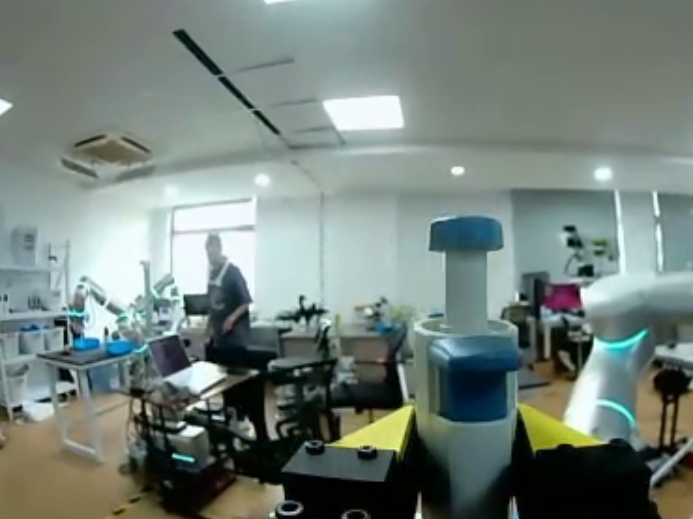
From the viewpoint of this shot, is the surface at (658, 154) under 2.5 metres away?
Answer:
No
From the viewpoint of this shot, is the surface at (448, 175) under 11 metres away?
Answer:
Yes
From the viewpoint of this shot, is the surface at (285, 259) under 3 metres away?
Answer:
No
